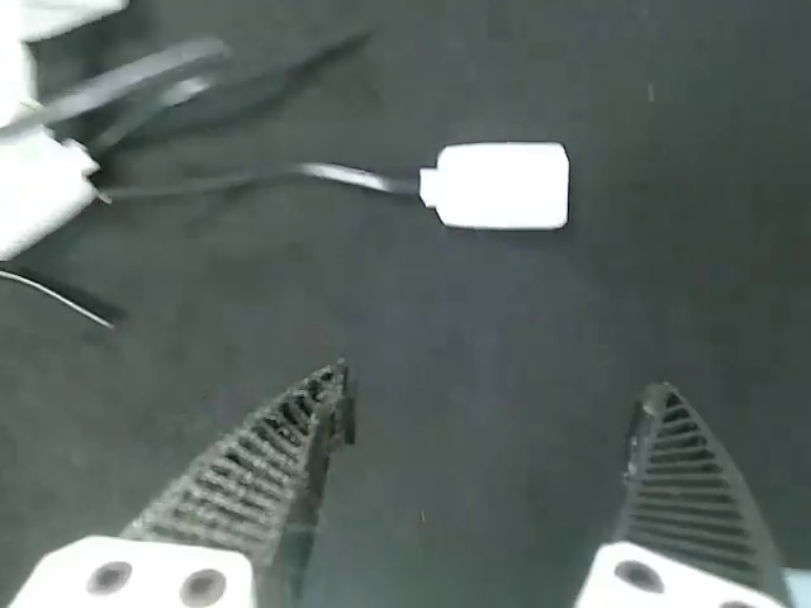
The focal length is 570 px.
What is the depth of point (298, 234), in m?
0.243
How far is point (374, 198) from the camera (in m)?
0.243
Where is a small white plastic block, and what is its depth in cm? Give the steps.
Position in the image: (502, 186)
Edge pixels: (421, 185), (568, 185)
Apparent size = 568 - 421 = 147 px
Real size ≈ 5.8 cm
Depth = focal length · real size / apparent size = 570 · 5.8 / 147 = 22.5 cm
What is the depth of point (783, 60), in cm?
24.5
